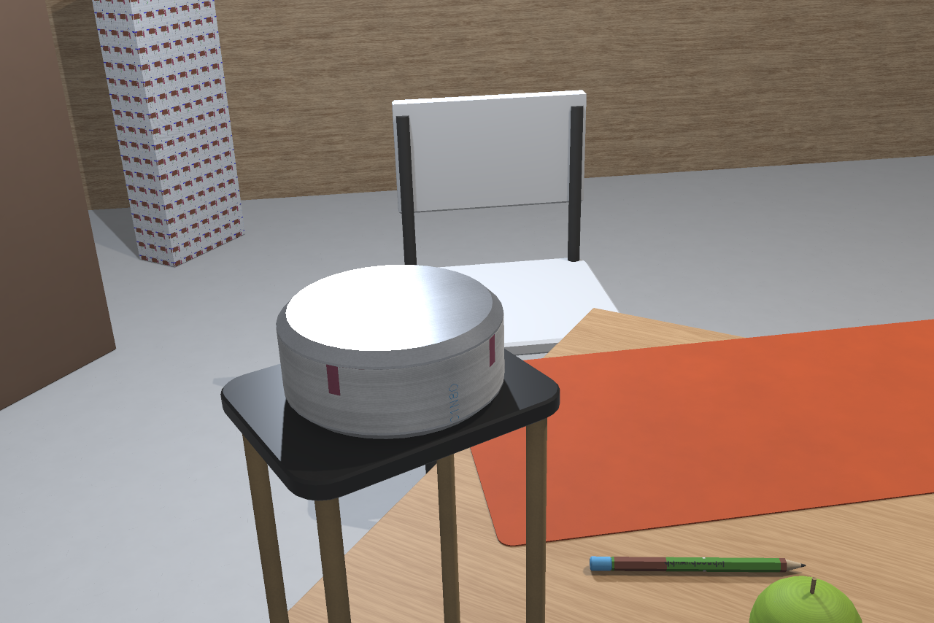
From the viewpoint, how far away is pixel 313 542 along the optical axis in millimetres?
2028

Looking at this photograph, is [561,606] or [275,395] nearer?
[275,395]

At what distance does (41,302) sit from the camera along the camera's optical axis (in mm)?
2613

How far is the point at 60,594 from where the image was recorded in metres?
1.900

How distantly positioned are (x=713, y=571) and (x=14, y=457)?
7.035 feet

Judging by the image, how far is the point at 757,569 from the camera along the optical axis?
0.647 m

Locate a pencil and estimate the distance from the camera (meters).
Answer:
(692, 564), 0.650 meters

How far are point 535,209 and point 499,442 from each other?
321.3 centimetres

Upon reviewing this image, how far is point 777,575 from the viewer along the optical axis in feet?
2.129

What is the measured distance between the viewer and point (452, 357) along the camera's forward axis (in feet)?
1.069

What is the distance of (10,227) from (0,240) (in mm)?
44

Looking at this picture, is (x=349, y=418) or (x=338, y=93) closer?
(x=349, y=418)

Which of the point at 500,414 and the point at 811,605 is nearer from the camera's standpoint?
the point at 500,414

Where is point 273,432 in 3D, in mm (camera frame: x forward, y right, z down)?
(341, -69, 44)

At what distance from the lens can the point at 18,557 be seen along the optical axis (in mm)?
2007

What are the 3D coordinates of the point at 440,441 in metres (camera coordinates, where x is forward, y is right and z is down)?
(0.334, -0.009, 0.046)

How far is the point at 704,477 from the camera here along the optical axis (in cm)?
75.2

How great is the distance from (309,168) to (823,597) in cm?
379.7
